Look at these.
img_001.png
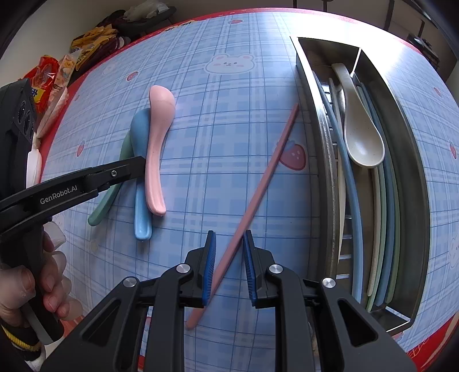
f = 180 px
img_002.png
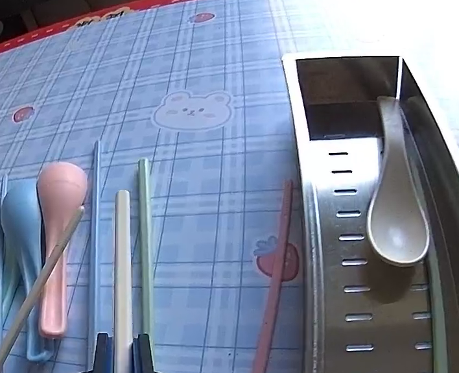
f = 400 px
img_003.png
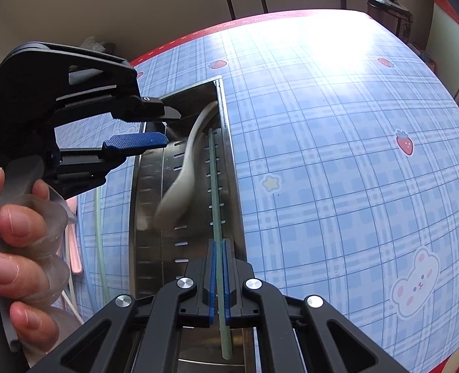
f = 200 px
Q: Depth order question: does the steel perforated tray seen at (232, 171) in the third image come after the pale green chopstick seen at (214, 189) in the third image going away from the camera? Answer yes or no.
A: no
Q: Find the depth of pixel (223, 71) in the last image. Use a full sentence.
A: Looking through the camera, pixel (223, 71) in the last image is about 253 millimeters away.
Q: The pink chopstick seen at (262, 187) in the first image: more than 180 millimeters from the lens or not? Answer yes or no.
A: no
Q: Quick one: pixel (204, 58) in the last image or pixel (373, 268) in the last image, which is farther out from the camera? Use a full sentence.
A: Of pixel (373, 268) in the last image and pixel (204, 58) in the last image, the one with the larger depth is pixel (204, 58) in the last image.
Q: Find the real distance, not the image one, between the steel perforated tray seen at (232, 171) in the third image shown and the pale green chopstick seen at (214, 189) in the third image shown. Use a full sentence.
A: The steel perforated tray seen at (232, 171) in the third image shown and the pale green chopstick seen at (214, 189) in the third image shown sit about 35 millimeters from each other.
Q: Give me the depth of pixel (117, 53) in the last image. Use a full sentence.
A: The distance between the lens and pixel (117, 53) in the last image is 845 millimeters.
